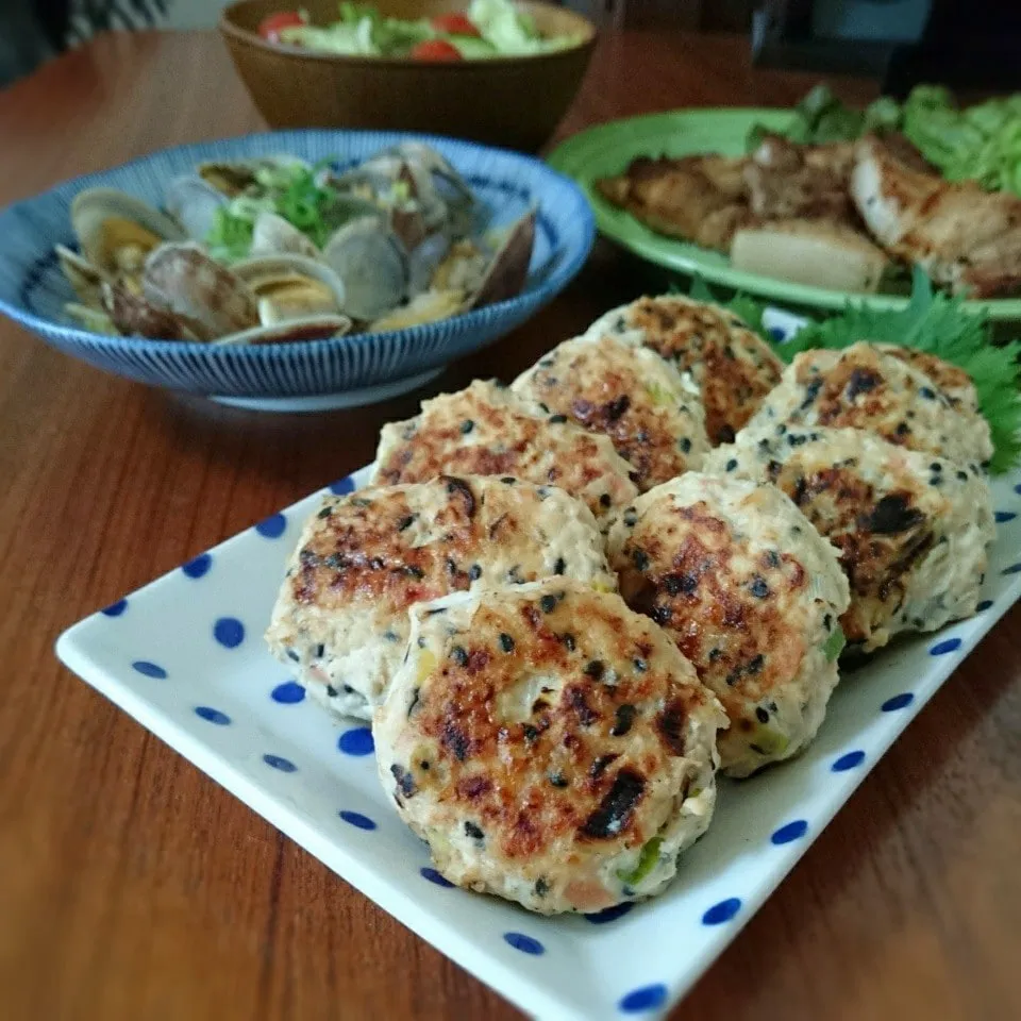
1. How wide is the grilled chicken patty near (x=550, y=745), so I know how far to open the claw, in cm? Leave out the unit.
6.2
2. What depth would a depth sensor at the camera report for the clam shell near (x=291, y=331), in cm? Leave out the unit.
39.7
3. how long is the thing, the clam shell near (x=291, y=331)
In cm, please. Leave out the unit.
3.6
